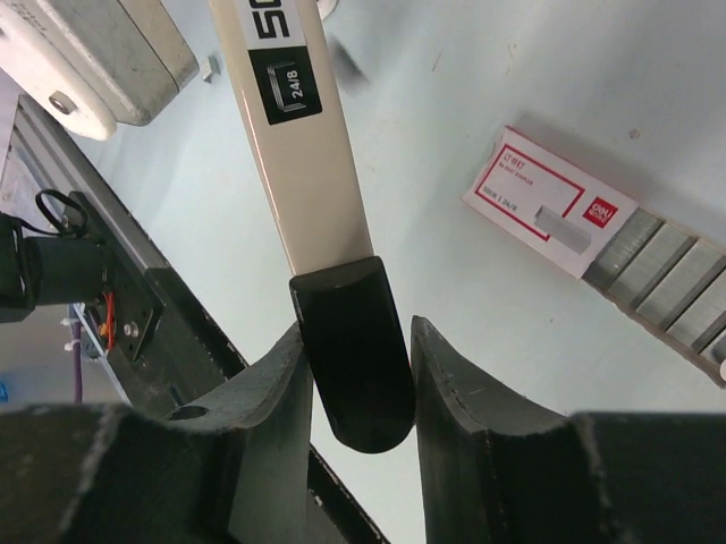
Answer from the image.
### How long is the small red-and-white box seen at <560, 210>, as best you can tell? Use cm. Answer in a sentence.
The actual length of the small red-and-white box seen at <560, 210> is close to 6.2 centimetres.

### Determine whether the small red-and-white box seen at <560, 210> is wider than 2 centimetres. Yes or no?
yes

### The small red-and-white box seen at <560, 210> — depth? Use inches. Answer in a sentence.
The range from the camera to the small red-and-white box seen at <560, 210> is 7.3 inches.

